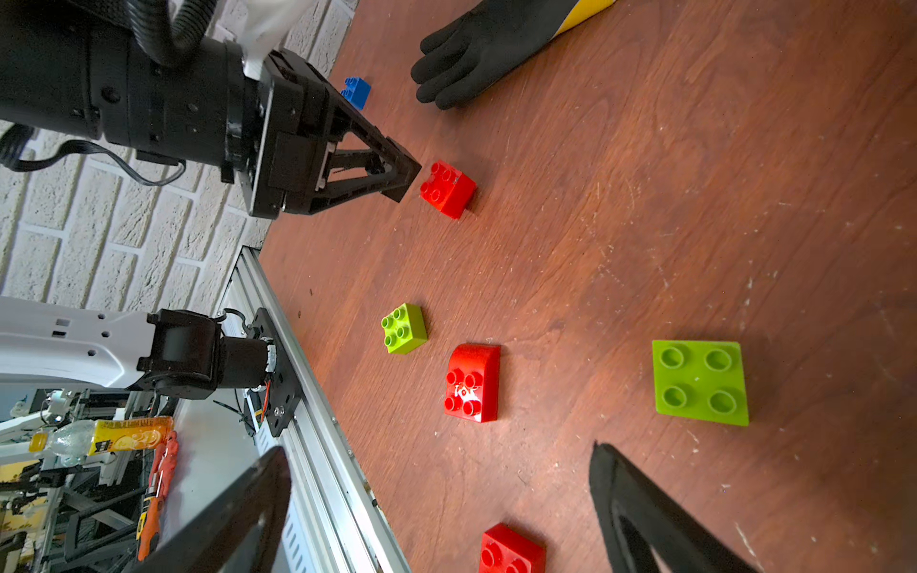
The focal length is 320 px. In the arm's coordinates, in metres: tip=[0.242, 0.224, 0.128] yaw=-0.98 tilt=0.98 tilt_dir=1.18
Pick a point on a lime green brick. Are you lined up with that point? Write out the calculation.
Lime green brick: pixel (699, 381)
Where the gripper would land if lowered straight down: (579, 428)
Gap right in the image ≈ 0.060 m
Gap up in the image ≈ 0.023 m
Image right, in the arm's axes = (cos(yaw), sin(yaw)) = (cos(-0.98), sin(-0.98)) = (0.557, -0.830)
Image up, in the arm's axes = (-sin(yaw), cos(yaw)) = (0.830, 0.557)
Move = gap right · image right + gap up · image up = 0.060 · (0.557, -0.830) + 0.023 · (0.830, 0.557) = (0.053, -0.037) m
New position = tip + move = (0.242, 0.224) + (0.053, -0.037) = (0.295, 0.187) m
Length of the move = √(0.053² + (-0.037)²) = 0.065 m
Lined up (within 0.02 m)? 0.065 ≥ 0.02, so no
